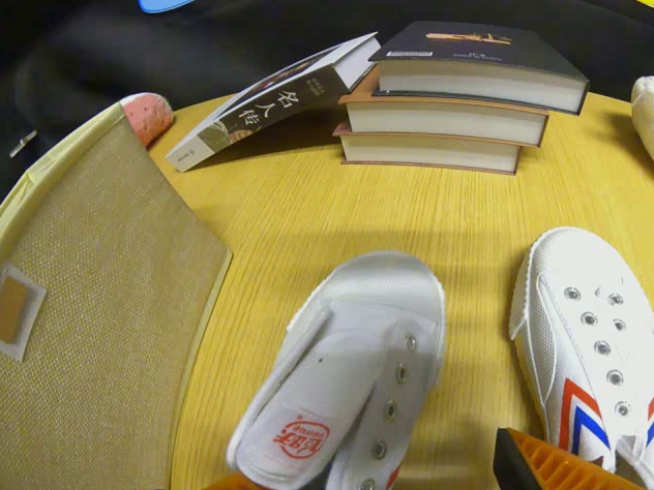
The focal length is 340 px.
Tell me the distance from the camera to the round wooden table @ (473, 232). roughly 24.5 centimetres
distance camera the surface at (648, 482) roughly 5.4 centimetres
Work out how far the surface at (210, 455) is from the camera's viewpoint. roughly 18.1 centimetres
What's the depth to the surface at (452, 70)? roughly 21.9 centimetres
distance camera the surface at (178, 397) roughly 20.9 centimetres
how far away is the surface at (521, 66) from the camera in this shot roughly 19.3 centimetres
Distance of the surface at (262, 288) from camera < 49 centimetres? yep
